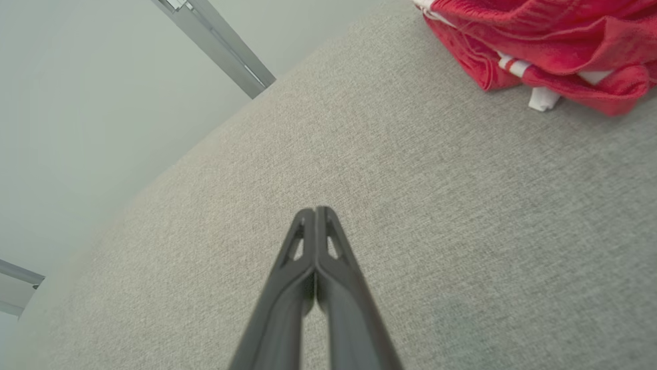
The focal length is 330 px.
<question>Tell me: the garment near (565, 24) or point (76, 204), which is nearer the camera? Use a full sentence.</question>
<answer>From the camera's viewpoint, the closer of the garment near (565, 24) and point (76, 204) is the garment near (565, 24).</answer>
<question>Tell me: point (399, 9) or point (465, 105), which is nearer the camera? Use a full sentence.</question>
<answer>From the camera's viewpoint, the closer of point (399, 9) and point (465, 105) is point (465, 105).</answer>
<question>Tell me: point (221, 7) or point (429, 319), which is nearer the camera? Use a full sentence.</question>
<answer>From the camera's viewpoint, the closer of point (221, 7) and point (429, 319) is point (429, 319).</answer>
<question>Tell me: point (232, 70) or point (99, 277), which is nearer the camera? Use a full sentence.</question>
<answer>From the camera's viewpoint, the closer of point (232, 70) and point (99, 277) is point (99, 277).</answer>
